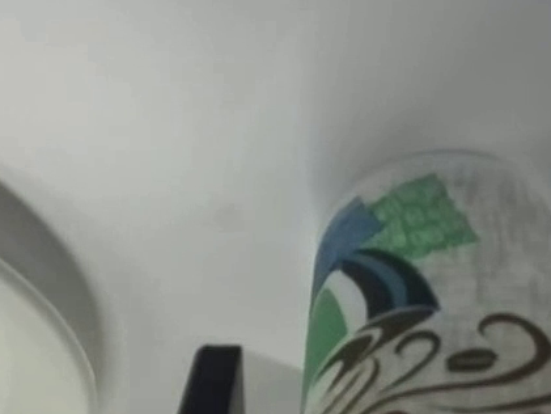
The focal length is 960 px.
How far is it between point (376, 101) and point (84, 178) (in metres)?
0.07

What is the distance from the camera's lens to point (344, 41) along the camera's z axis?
20.6cm

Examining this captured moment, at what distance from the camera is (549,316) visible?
175mm

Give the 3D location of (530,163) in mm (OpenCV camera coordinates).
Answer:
(61, -10, 227)

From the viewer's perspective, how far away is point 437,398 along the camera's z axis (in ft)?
0.51

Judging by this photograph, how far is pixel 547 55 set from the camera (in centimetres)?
20.8

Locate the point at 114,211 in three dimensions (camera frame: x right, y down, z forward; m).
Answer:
(-0.039, 0.001, 0.237)

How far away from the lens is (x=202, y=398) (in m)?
0.14

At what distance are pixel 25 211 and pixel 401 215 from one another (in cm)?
9.3

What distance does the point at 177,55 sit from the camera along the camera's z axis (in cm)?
20.9

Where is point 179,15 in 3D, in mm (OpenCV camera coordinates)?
(-20, -40, 203)

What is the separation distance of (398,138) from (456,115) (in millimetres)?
14

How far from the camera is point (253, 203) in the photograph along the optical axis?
23.6 centimetres

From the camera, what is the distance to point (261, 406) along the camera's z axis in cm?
28.5

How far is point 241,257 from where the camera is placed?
0.811ft

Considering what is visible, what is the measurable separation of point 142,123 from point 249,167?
0.03 metres
